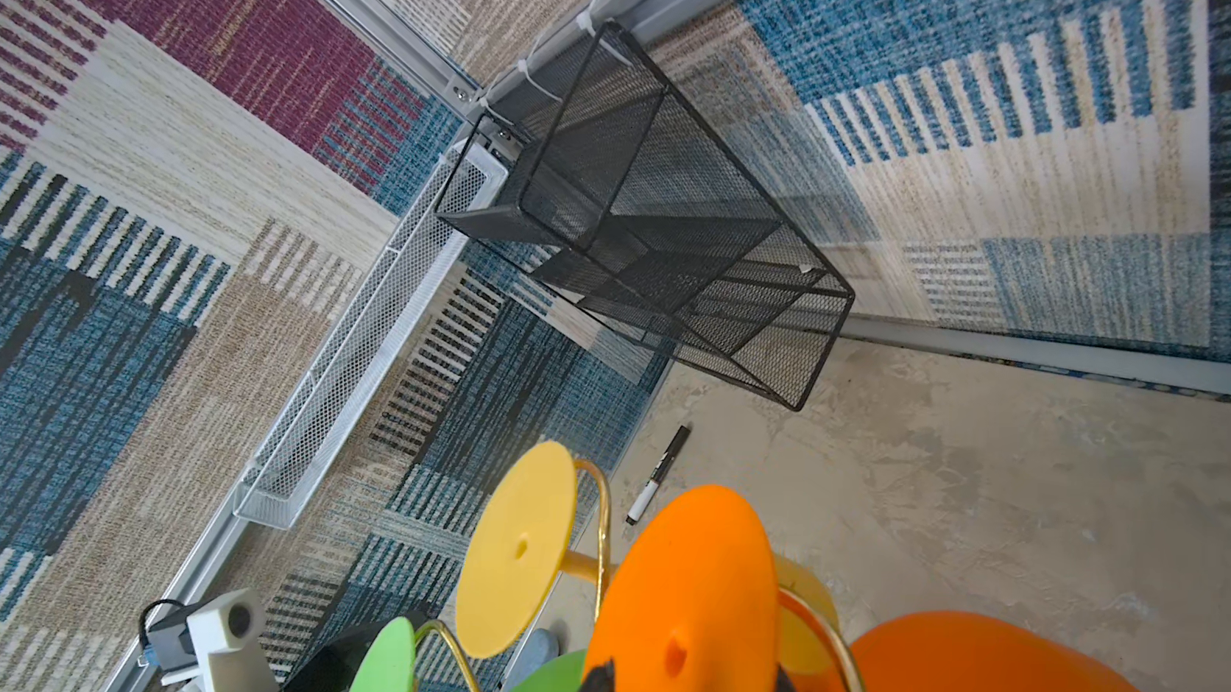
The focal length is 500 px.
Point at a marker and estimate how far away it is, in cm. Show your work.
Pixel: (680, 436)
Endpoints: (629, 523), (687, 426)
Span in the image = sqrt((687 - 629)^2 + (523 - 426)^2) = 113 px
Actual span: about 14.7 cm
Depth = focal length * actual span / span in the image = 500 * 14.7 / 113 = 65.0 cm
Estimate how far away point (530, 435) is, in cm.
77.1
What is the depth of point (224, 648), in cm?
32.4
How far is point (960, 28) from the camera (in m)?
0.263
